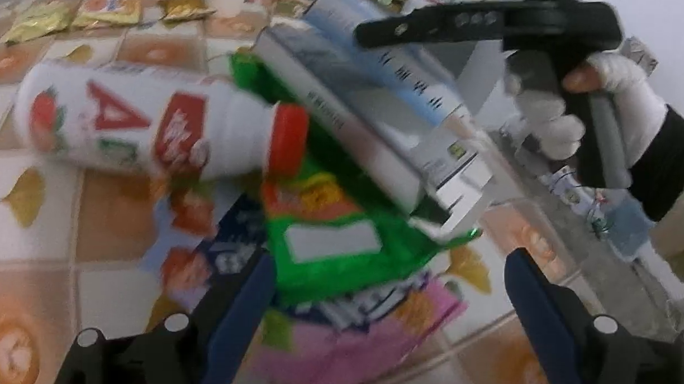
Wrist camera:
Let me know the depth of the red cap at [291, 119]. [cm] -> 17.6 cm.
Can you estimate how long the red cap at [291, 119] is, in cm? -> 4.0 cm.
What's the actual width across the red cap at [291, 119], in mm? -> 19 mm.
